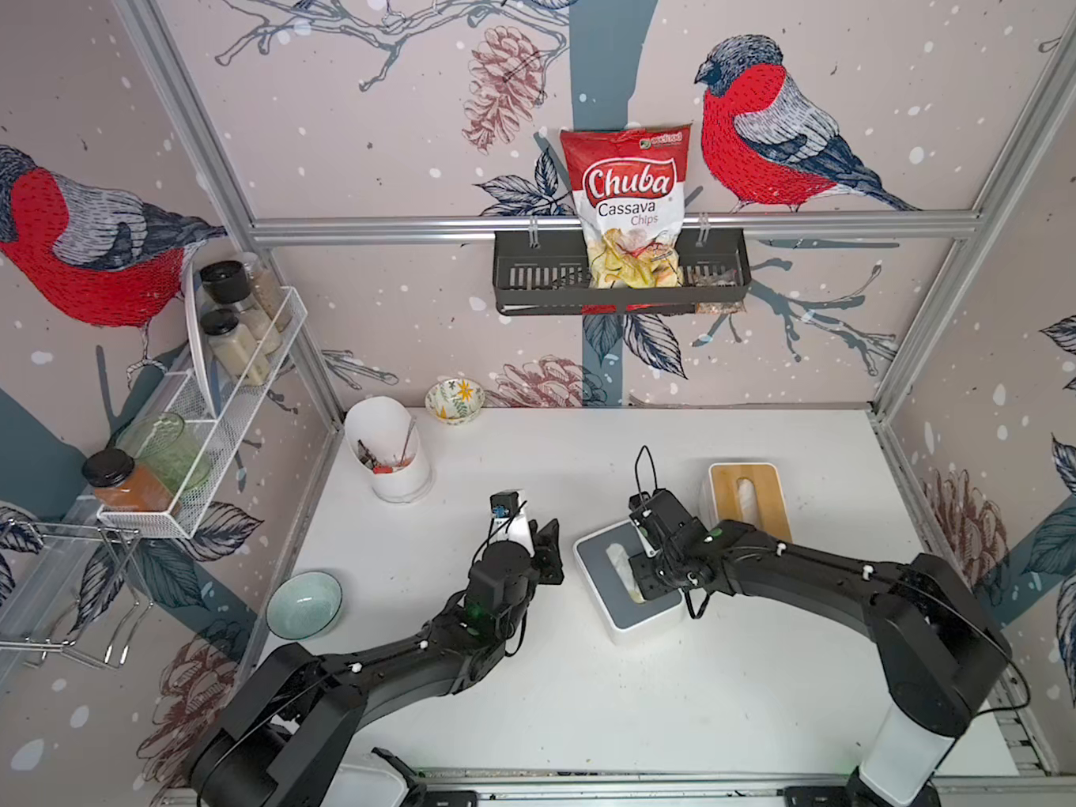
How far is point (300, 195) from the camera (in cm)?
90.4
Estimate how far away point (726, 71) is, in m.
0.813
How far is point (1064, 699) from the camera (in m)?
0.824
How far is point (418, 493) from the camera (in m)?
1.067
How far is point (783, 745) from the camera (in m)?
0.810
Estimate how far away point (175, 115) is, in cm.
78.9
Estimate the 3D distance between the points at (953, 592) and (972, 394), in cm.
65.5
